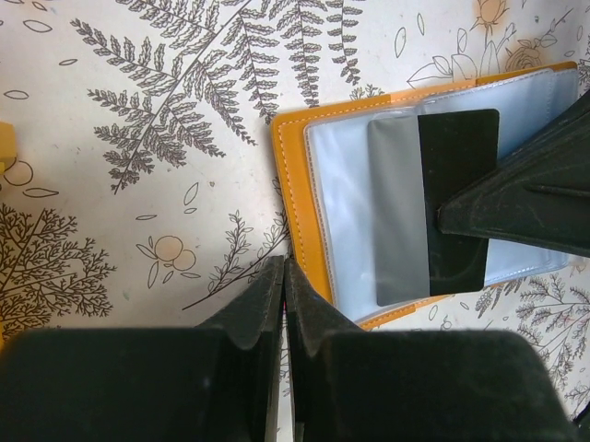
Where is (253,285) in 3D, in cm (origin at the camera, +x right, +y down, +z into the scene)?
(-1.1, 1.9, 10.9)

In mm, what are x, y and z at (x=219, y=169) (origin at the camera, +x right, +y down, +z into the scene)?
(-26, -20, 136)

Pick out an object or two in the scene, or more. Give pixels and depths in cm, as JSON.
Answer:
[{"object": "credit card", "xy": [456, 198], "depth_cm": 15.5}, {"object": "shared card holder", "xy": [293, 203], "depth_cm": 14.5}]

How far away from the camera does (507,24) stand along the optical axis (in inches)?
6.82

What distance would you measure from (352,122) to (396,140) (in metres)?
0.021

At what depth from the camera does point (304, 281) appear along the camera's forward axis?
114mm

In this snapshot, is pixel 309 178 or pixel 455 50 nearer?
pixel 309 178

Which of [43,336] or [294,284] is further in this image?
[294,284]

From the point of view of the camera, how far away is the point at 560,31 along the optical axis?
186mm

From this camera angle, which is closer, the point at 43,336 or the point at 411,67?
the point at 43,336

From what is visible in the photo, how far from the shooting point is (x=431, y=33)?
0.522ft

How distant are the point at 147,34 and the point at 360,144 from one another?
0.088 m

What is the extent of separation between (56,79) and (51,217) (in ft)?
0.146

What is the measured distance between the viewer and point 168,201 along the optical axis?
132 millimetres

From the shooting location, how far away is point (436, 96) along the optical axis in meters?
0.159

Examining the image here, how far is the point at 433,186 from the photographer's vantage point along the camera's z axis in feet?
0.518

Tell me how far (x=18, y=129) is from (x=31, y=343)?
107 mm

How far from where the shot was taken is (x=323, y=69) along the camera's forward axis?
14.4 cm
